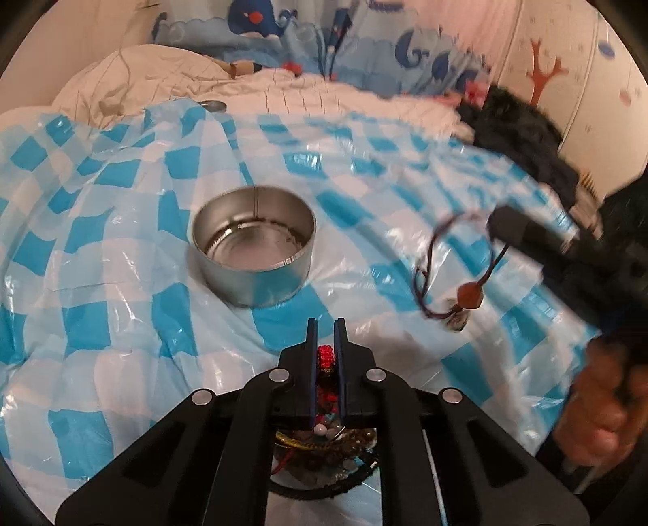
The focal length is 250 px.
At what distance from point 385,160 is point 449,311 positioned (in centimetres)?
29.8

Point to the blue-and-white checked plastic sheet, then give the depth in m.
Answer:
[121,283], 0.158 m

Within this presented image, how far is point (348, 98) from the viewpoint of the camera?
0.67 metres

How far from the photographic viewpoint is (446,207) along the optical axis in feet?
1.01

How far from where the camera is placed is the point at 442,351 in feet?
0.59

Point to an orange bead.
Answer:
(470, 293)

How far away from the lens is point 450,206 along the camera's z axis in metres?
0.32

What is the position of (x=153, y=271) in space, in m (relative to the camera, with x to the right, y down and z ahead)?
(-0.141, 0.007, 0.174)

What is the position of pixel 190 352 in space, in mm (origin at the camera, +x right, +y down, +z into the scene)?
(-90, 61, 146)

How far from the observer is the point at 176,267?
171 mm

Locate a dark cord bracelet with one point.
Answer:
[429, 263]

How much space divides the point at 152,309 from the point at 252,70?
963 mm

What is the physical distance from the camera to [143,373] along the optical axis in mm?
126

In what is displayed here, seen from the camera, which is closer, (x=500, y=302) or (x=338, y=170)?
(x=500, y=302)

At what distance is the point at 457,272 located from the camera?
0.761 ft

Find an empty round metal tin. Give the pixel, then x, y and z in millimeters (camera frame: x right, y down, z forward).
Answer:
(254,250), at (-62, -12, 222)

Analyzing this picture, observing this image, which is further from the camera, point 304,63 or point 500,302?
point 304,63

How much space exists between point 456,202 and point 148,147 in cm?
47.1

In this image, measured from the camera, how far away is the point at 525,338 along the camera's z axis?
0.623 feet

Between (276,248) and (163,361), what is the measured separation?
0.14 m
